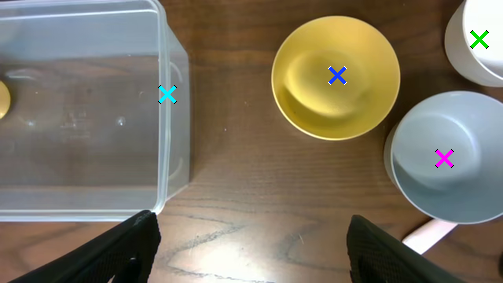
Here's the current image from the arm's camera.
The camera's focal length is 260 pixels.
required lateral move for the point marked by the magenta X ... Right.
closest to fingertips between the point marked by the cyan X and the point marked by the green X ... The point marked by the cyan X.
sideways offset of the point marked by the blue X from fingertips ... 9.7 centimeters right.
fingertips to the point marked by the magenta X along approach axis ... 16.7 centimeters.
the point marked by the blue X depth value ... 28.3 centimeters.
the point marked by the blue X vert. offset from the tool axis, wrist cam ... 1.9 centimeters up.
